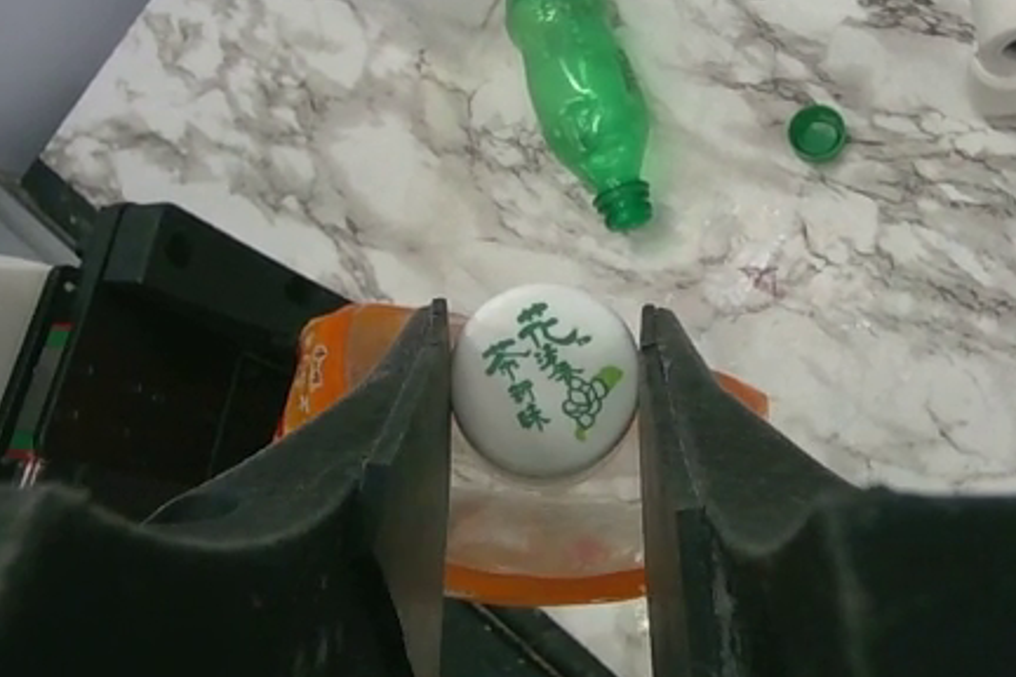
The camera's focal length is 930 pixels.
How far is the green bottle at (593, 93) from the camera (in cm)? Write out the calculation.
Real span ~ 5.5 cm
Edge pixels: (537, 112), (633, 80)
Apparent span = sqrt((633 - 537)**2 + (112 - 80)**2) = 101 px
Depth = focal length * real span / apparent span = 930 * 5.5 / 101 = 50.6 cm
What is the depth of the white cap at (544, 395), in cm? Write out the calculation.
Real span ~ 2.9 cm
Edge pixels: (544, 285), (544, 478)
Apparent span = 478 - 285 = 193 px
Depth = focal length * real span / apparent span = 930 * 2.9 / 193 = 14.0 cm
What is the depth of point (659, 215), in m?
0.523
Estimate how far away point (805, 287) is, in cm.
48.5
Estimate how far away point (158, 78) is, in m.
0.683
